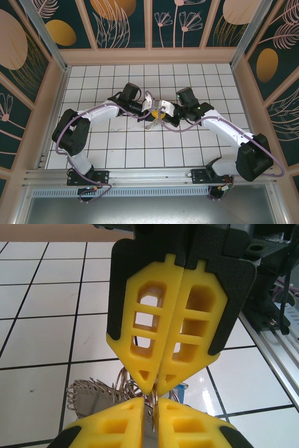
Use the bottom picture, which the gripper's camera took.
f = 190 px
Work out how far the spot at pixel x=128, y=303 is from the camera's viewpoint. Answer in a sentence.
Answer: The depth is 7.4 centimetres.
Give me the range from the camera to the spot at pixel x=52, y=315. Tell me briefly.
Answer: Approximately 32.5 centimetres.
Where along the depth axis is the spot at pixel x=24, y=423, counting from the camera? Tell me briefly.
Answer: 21.3 centimetres.
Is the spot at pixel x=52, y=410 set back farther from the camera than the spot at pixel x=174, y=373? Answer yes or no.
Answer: yes
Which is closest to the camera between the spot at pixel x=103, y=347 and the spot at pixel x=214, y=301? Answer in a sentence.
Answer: The closer one is the spot at pixel x=214, y=301.
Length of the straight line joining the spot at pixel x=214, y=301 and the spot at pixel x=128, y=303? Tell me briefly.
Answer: Estimated: 3.4 centimetres.
